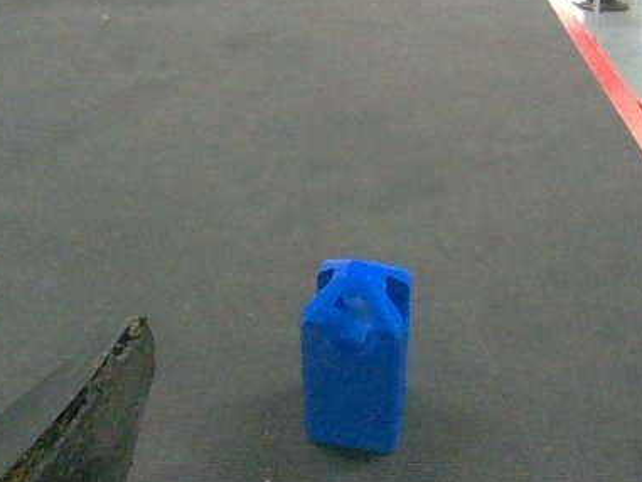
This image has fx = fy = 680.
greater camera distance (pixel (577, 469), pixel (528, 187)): pixel (528, 187)
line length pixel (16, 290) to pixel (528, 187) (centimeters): 39.5
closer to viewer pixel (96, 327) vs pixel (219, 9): pixel (96, 327)
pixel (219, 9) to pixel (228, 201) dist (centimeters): 54.9
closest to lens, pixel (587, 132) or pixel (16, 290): pixel (16, 290)
